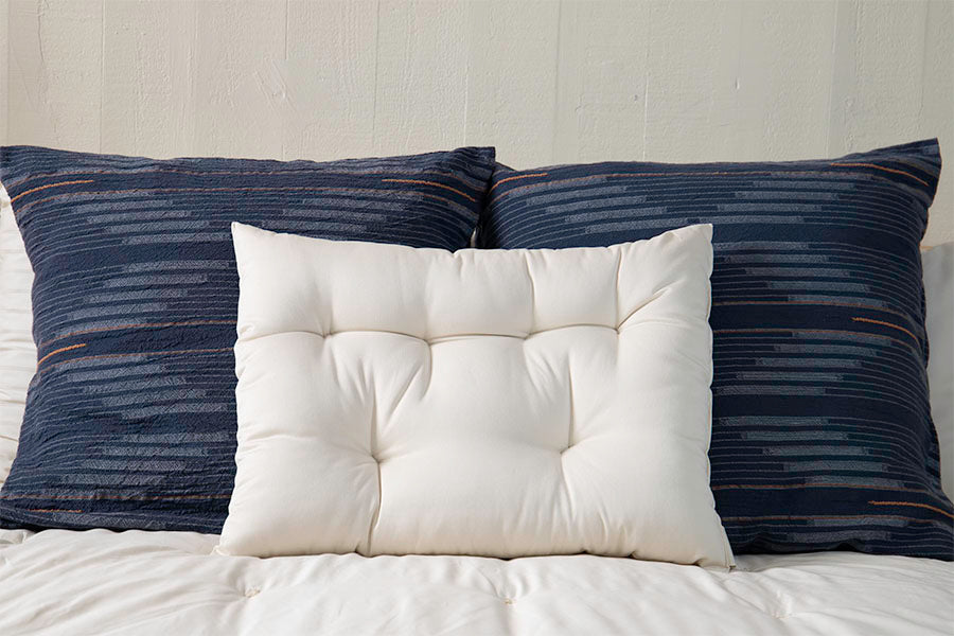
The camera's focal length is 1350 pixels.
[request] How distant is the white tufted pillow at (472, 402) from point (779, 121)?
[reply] Around 0.98 m.
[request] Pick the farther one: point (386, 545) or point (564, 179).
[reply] Point (564, 179).
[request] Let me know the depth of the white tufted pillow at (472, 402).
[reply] Around 1.56 m.
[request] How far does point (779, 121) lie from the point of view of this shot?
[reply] Around 2.28 m.
